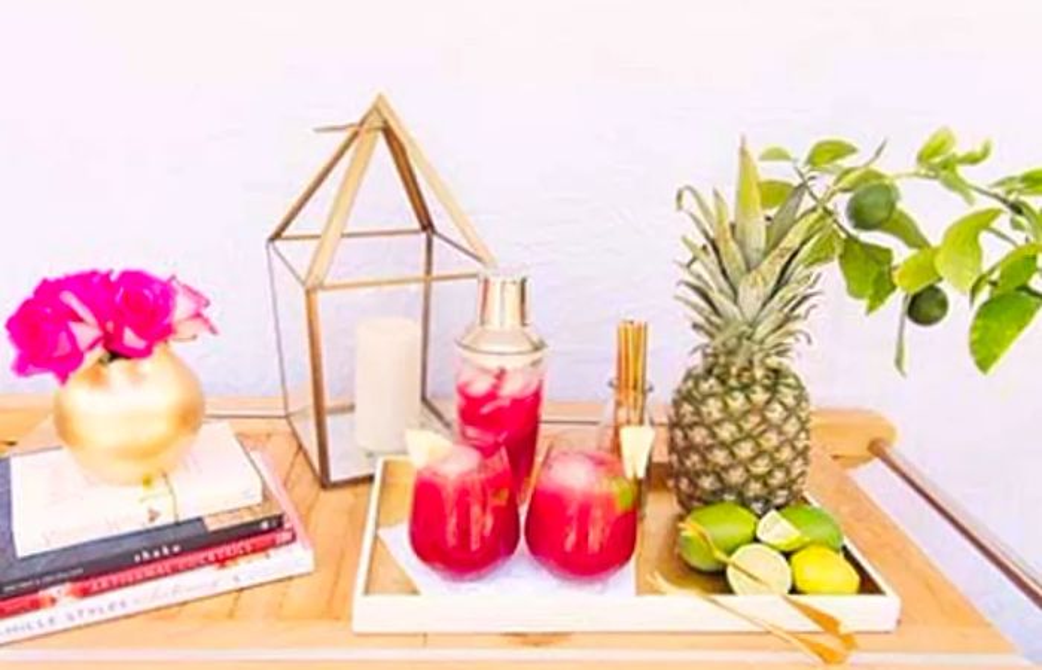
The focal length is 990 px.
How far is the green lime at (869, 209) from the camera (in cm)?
83.6
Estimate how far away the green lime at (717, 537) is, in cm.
79.2
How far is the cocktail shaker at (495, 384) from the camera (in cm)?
87.3
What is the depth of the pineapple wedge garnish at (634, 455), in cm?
77.6
